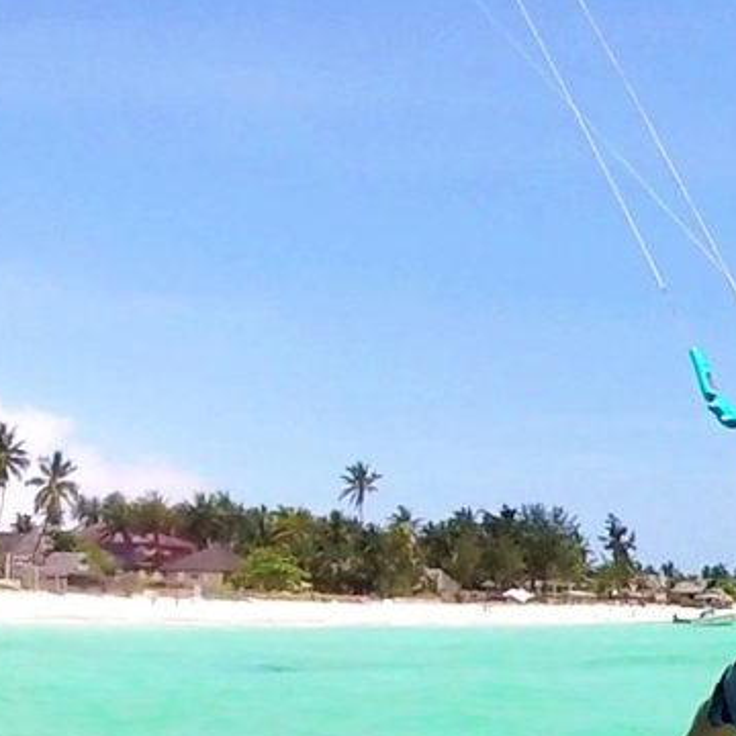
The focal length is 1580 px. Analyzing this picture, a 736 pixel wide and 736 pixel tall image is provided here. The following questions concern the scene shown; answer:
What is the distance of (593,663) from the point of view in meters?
47.4

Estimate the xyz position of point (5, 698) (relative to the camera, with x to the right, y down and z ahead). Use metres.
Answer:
(-5.19, 4.72, 22.56)

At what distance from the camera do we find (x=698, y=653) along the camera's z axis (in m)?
62.0

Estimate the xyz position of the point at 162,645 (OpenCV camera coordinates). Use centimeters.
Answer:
(-699, 942, 5379)

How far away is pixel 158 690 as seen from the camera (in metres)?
27.0

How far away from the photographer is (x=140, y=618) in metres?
71.9

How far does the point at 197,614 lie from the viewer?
259 ft

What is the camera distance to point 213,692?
26.8m

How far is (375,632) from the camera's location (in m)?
75.1

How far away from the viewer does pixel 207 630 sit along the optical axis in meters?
68.9

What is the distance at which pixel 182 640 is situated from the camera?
2310 inches

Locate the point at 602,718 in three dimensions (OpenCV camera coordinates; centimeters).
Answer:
(321, 481, 2187)
